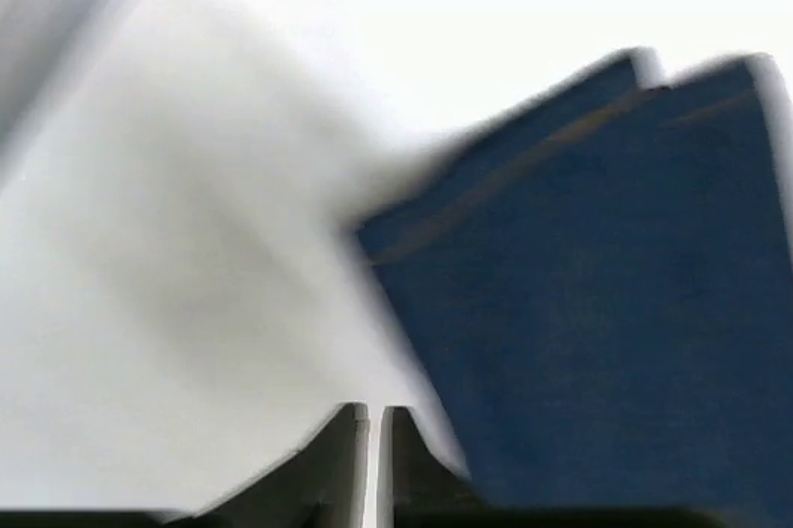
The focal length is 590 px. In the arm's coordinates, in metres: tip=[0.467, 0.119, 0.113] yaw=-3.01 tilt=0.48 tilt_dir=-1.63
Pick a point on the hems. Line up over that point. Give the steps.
Hems: pixel (533, 140)
Going straight down, the gripper lands at: (360, 294)
Gap right in the image ≈ 0.067 m
Gap up in the image ≈ 0.061 m
Image right, in the arm's axes = (cos(yaw), sin(yaw)) = (cos(-3.01), sin(-3.01)) = (-0.991, -0.131)
Image up, in the arm's axes = (-sin(yaw), cos(yaw)) = (0.131, -0.991)
Move = gap right × image right + gap up × image up = 0.067 × (-0.991, -0.131) + 0.061 × (0.131, -0.991) = (-0.058, -0.069) m
Goal = tip + move = (0.467, 0.119) + (-0.058, -0.069) = (0.409, 0.050) m
Distance to move = √((-0.058)² + (-0.069)²) = 0.090 m
Lined up to begin with (within 0.02 m)? 0.090 ≥ 0.02, so no
